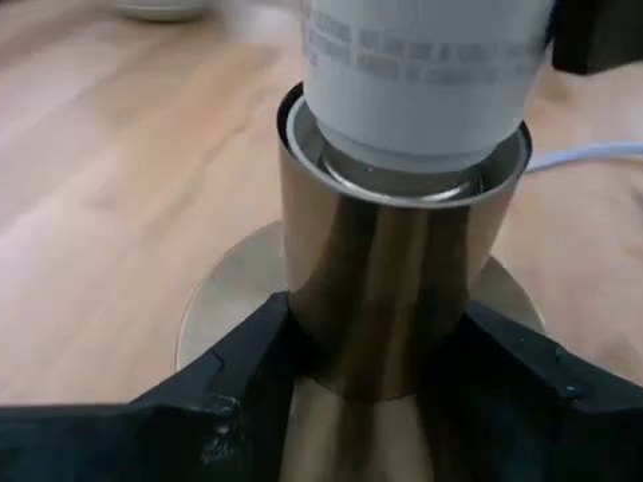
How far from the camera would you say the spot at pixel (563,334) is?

approximately 13.0 centimetres

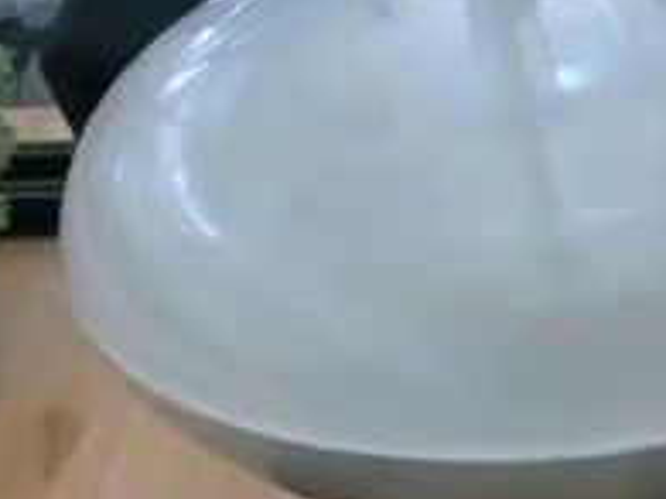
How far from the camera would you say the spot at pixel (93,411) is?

approximately 39.0 centimetres

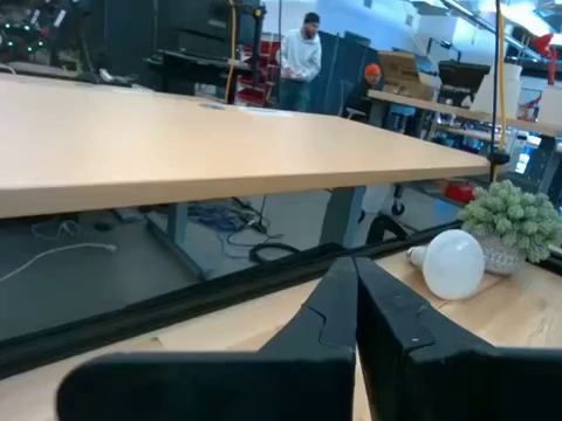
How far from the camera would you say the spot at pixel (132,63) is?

approximately 255.8 centimetres

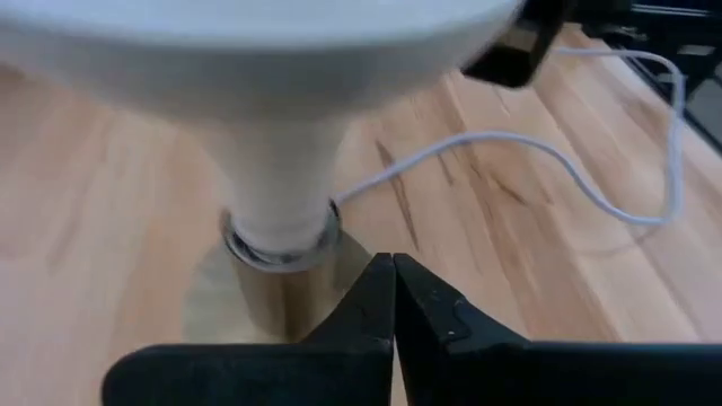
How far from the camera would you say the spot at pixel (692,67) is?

approximately 51.6 centimetres

